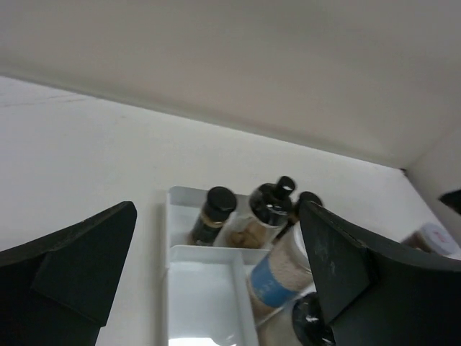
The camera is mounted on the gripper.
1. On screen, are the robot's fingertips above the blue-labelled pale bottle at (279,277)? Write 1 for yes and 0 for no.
1.
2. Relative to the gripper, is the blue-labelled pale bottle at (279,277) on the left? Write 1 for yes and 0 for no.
0
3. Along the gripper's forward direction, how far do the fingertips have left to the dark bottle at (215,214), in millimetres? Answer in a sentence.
To be level with the dark bottle at (215,214), the gripper must still advance 102 mm.
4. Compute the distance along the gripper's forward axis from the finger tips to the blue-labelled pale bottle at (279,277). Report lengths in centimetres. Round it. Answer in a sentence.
Only counting the approach direction, the blue-labelled pale bottle at (279,277) is forward of the fingertip plane by 3 cm.
